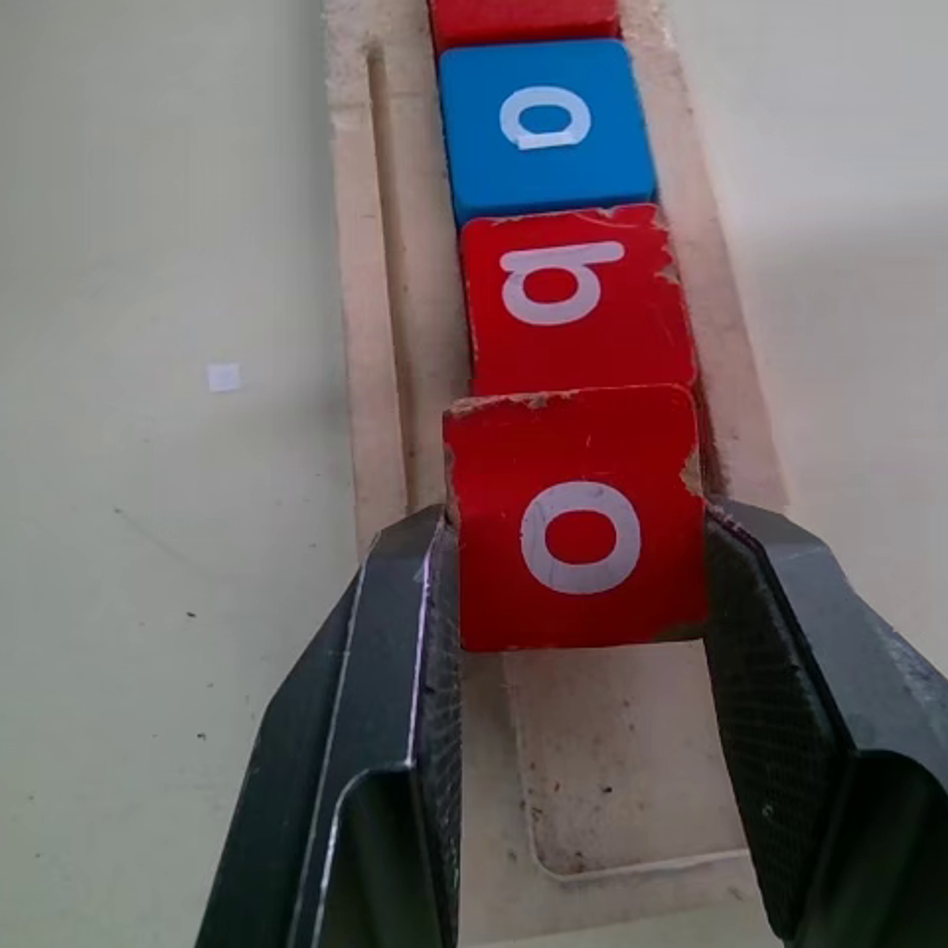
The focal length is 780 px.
[request] would the blue block at (x=542, y=117) be more than 3 inches across
Answer yes or no.
[reply] No.
[request] How far is the blue block at (x=542, y=117) from me, looking through this camera (inches)? Roughly is fine.
[reply] Approx. 5 inches.
